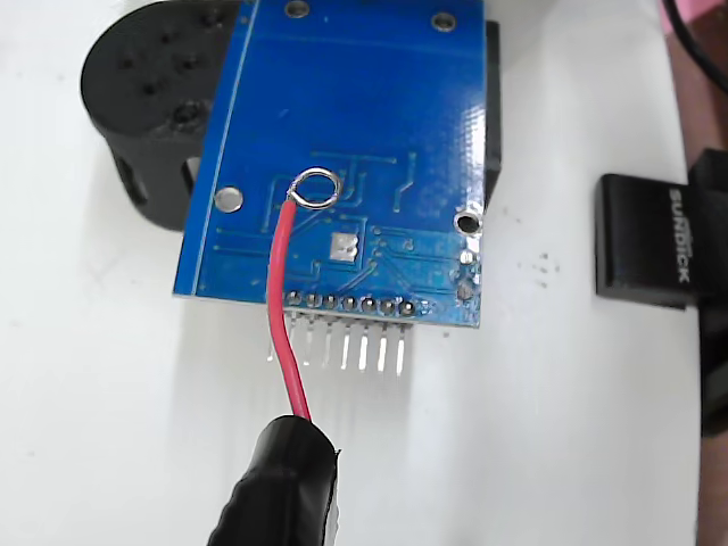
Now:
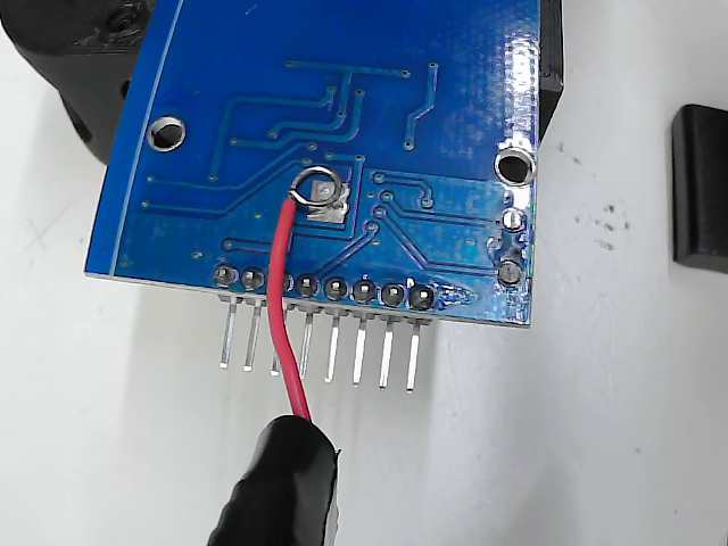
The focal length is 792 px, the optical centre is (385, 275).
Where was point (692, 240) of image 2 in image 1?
[608, 277]
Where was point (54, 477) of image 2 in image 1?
[114, 466]
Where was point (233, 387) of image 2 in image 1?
[260, 393]
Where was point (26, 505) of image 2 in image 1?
[90, 490]
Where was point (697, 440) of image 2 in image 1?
[618, 429]
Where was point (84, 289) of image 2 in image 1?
[139, 317]
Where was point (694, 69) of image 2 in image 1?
[614, 144]
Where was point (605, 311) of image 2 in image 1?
[541, 332]
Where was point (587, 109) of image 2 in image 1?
[527, 180]
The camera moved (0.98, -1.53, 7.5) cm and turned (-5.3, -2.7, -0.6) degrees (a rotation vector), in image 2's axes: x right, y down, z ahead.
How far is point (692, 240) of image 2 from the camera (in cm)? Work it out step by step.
In image 1: (608, 277)
Lens distortion: too large to triangulate
Depth: about 21.8 cm
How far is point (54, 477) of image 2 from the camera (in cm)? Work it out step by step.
In image 1: (114, 466)
Lens distortion: too large to triangulate
Depth: about 21.2 cm
